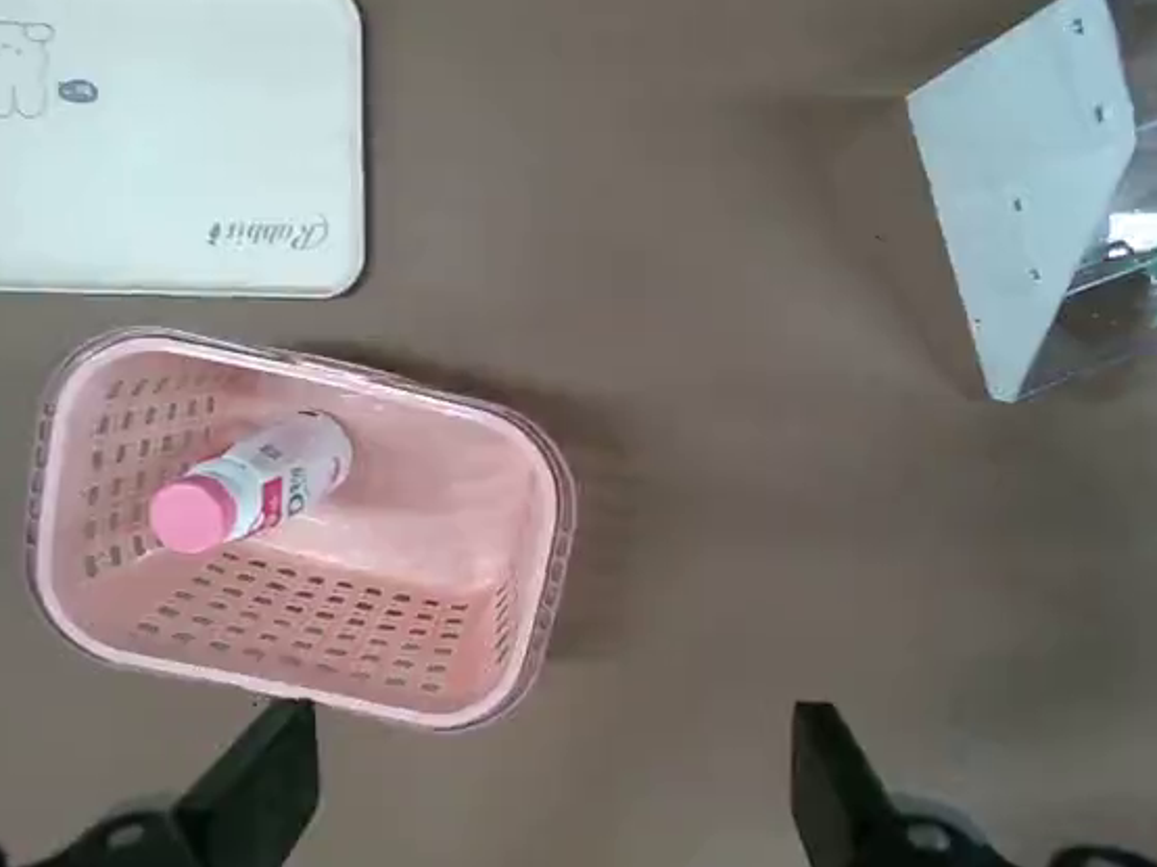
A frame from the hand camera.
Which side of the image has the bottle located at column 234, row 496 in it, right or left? left
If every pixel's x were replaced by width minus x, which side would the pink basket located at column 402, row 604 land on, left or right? right
